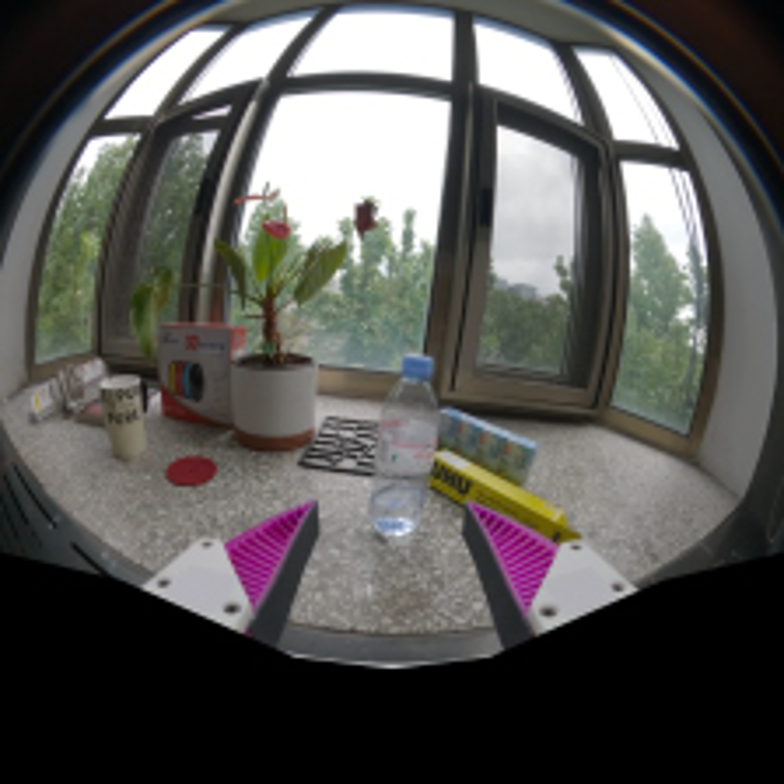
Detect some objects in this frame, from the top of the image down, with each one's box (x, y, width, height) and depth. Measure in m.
green potted plant: [130, 206, 216, 246], 0.483 m
red and white box: [158, 322, 87, 105], 0.532 m
clear plastic water bottle: [371, 354, 70, 185], 0.305 m
white plant pot: [231, 354, 87, 98], 0.489 m
blue tissue pack: [438, 410, 98, 76], 0.470 m
yellow glue box: [430, 452, 151, 90], 0.429 m
red round coaster: [168, 455, 49, 31], 0.389 m

